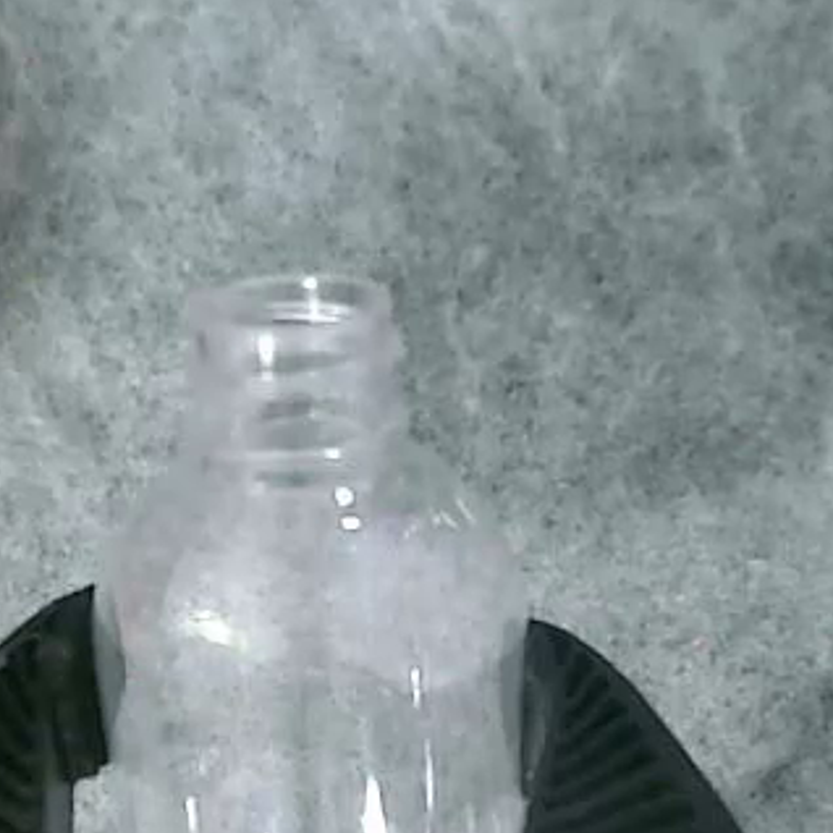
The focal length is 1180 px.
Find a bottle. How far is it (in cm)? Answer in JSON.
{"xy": [310, 606], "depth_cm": 12.5}
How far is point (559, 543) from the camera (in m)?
0.150
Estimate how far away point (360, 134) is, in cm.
13.6
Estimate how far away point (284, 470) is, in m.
0.129
